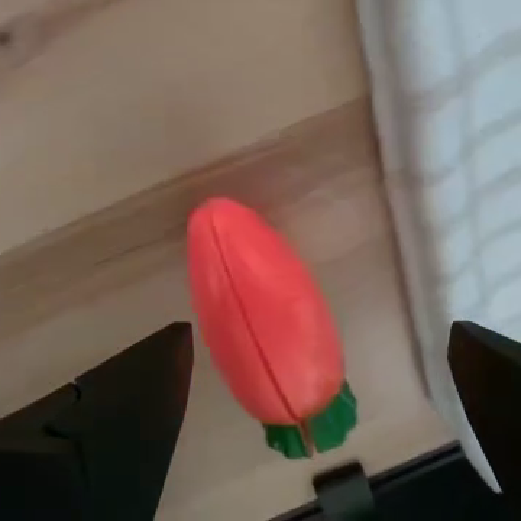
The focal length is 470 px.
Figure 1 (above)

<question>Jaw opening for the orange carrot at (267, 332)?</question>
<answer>About 3.4 centimetres.</answer>
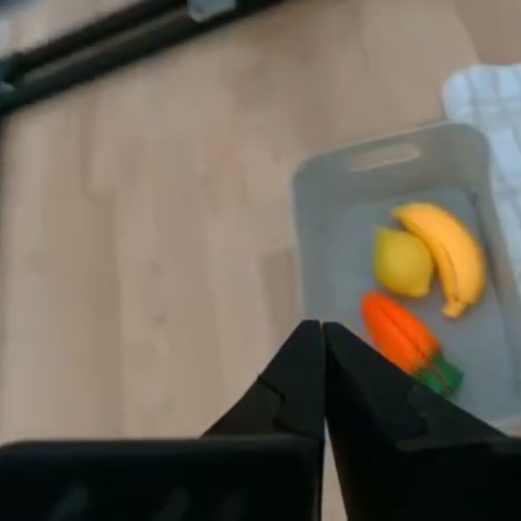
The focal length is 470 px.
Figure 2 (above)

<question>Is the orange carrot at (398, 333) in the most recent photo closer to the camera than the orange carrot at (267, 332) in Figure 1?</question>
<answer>Nope.</answer>
